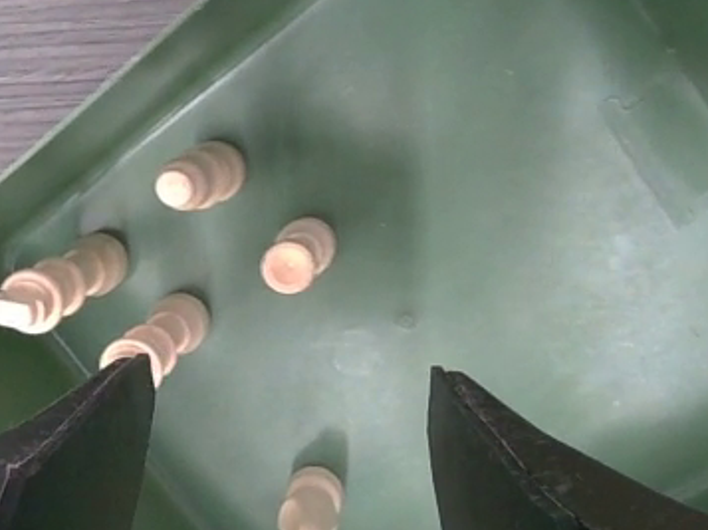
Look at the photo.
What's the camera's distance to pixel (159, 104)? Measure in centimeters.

21 cm

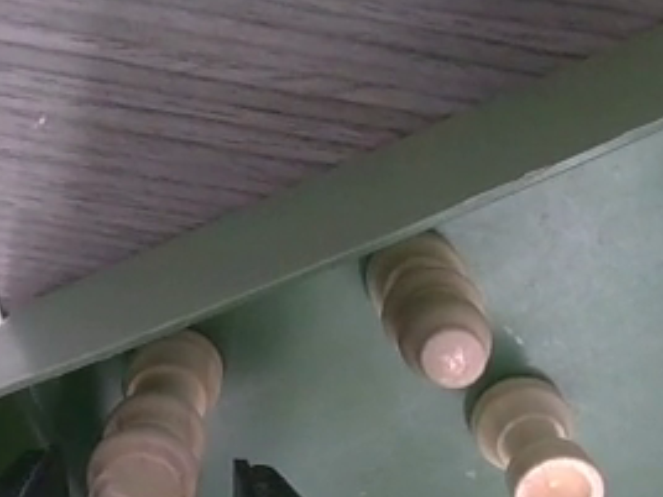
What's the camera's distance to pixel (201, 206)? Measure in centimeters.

17 cm

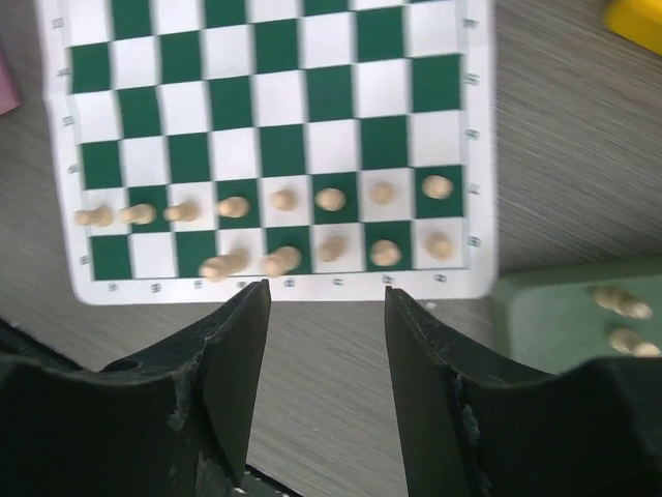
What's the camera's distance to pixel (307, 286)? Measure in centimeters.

31 cm

